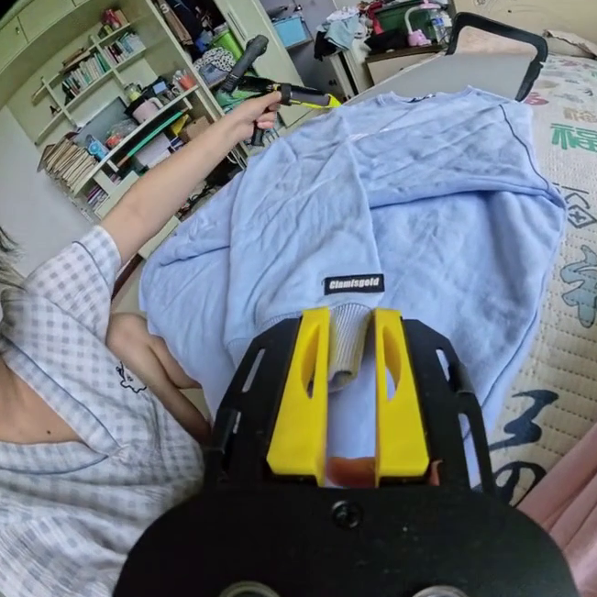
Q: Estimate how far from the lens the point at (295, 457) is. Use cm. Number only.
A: 5.9
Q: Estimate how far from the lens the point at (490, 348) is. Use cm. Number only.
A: 14.4
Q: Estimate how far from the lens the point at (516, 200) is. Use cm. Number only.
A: 18.7
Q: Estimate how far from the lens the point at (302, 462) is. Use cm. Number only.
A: 5.8
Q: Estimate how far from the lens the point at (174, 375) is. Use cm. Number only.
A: 61.4
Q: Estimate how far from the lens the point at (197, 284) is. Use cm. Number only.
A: 38.3
